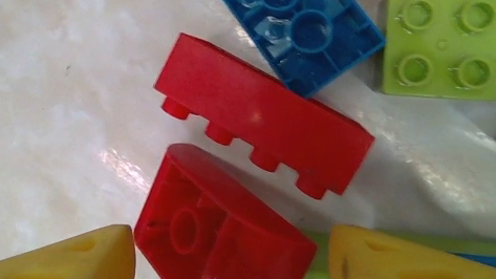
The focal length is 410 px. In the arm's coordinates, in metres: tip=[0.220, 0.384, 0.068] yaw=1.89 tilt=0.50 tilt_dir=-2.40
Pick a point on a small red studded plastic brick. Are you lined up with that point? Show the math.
Small red studded plastic brick: pixel (224, 253)
Where the gripper would land: (240, 229)
Error right in the image ≈ -0.004 m
Error up in the image ≈ -0.007 m
Image right, in the arm's axes = (cos(yaw), sin(yaw)) = (cos(1.89), sin(1.89)) = (-0.314, 0.949)
Image up, in the arm's axes = (-sin(yaw), cos(yaw)) = (-0.949, -0.314)
Move = error right × image right + error up × image up = -0.004 × (-0.314, 0.949) + (-0.007) × (-0.949, -0.314) = (0.008, -0.002) m
Target = tip + move = (0.220, 0.384) + (0.008, -0.002) = (0.228, 0.382) m
Distance to move = √(0.008² + (-0.002)²) = 0.008 m
Lined up (within 0.02 m)? 0.008 < 0.02, so yes
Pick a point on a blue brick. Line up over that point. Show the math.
Blue brick: pixel (306, 24)
Where the gripper would land: (240, 229)
Error right in the image ≈ 0.016 m
Error up in the image ≈ 0.055 m
Image right, in the arm's axes = (cos(yaw), sin(yaw)) = (cos(1.89), sin(1.89)) = (-0.314, 0.949)
Image up, in the arm's axes = (-sin(yaw), cos(yaw)) = (-0.949, -0.314)
Move = error right × image right + error up × image up = 0.016 × (-0.314, 0.949) + 0.055 × (-0.949, -0.314) = (-0.057, -0.002) m
Target = tip + move = (0.220, 0.384) + (-0.057, -0.002) = (0.163, 0.382) m
Distance to move = √((-0.057)² + (-0.002)²) = 0.057 m
Lined up to begin with (within 0.02 m)? 0.057 ≥ 0.02, so no
